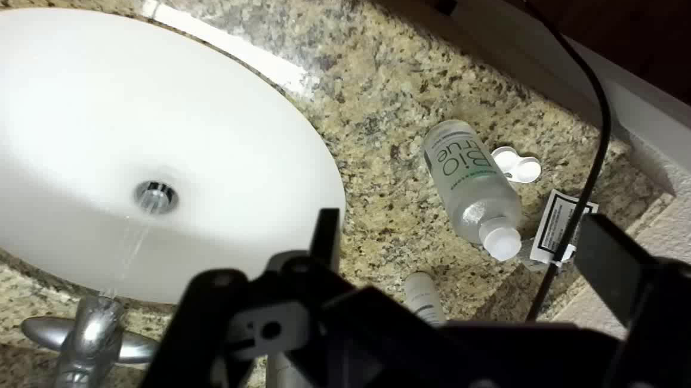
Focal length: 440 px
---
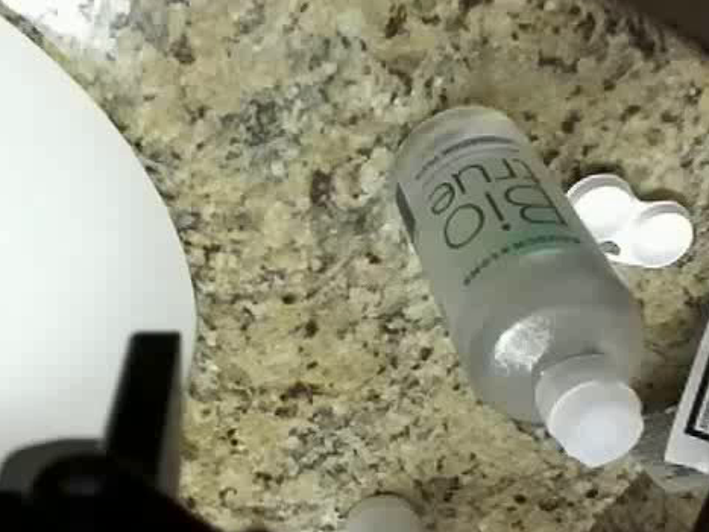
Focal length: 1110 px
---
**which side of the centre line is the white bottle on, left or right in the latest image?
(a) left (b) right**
b

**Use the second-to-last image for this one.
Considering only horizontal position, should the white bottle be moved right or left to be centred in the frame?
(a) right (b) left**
b

